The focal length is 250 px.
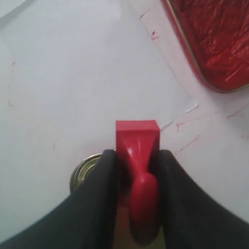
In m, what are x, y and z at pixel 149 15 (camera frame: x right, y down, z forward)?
(0.020, -0.090, 0.209)

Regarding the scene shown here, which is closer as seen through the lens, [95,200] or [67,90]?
[95,200]

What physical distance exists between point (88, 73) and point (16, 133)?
80mm

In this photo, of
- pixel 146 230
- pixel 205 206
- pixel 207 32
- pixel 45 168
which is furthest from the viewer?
pixel 45 168

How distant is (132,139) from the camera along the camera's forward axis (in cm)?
11.4

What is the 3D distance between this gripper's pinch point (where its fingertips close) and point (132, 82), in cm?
11.4

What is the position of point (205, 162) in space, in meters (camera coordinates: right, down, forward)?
(0.071, 0.033, 0.223)

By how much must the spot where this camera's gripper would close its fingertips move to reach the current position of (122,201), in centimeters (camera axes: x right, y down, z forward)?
(-0.5, 0.9, 0.0)

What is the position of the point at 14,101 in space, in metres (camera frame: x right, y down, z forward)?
(-0.092, -0.020, 0.221)

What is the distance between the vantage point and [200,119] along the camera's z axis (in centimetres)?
21.9

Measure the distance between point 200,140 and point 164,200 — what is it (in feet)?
0.44

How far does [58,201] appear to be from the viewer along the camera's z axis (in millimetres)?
230

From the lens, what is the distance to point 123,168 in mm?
118

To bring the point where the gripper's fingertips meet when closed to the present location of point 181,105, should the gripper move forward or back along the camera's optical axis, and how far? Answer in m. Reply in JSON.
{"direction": "forward", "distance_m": 0.096}

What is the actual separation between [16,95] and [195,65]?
15.2cm

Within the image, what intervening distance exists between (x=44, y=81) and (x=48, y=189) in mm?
94

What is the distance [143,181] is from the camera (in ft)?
0.31

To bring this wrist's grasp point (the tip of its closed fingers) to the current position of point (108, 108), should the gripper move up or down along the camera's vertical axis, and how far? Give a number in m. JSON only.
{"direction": "up", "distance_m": 0.041}

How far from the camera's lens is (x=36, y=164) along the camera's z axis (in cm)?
22.7

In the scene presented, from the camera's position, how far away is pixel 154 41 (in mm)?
212

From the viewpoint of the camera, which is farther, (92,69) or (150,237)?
(92,69)

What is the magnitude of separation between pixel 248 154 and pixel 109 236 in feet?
0.53

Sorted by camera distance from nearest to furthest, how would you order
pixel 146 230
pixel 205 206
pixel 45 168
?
pixel 205 206 < pixel 146 230 < pixel 45 168

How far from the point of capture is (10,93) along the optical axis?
22.1cm

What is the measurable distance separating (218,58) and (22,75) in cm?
16.3

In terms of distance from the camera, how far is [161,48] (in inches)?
8.35
